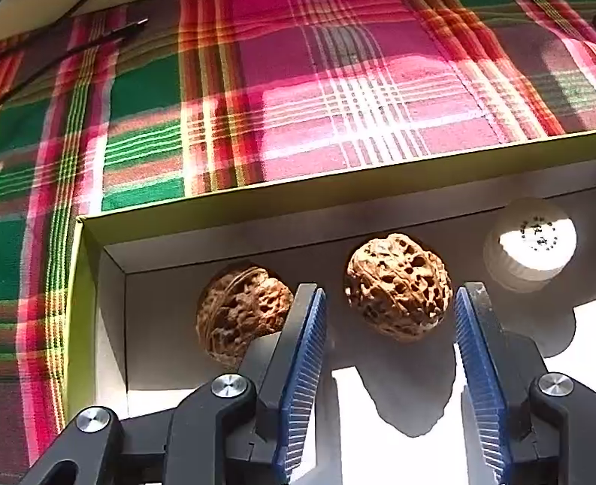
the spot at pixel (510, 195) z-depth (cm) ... 14
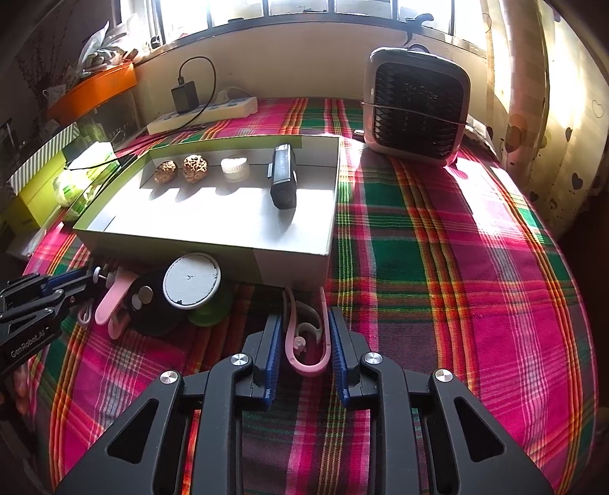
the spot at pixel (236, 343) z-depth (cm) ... 12
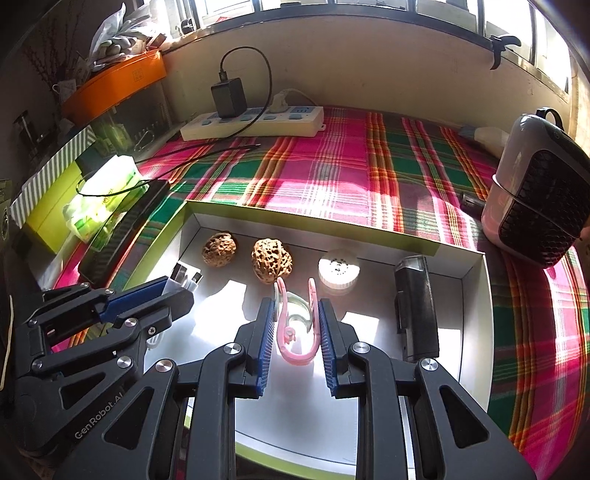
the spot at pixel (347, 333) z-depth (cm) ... 9
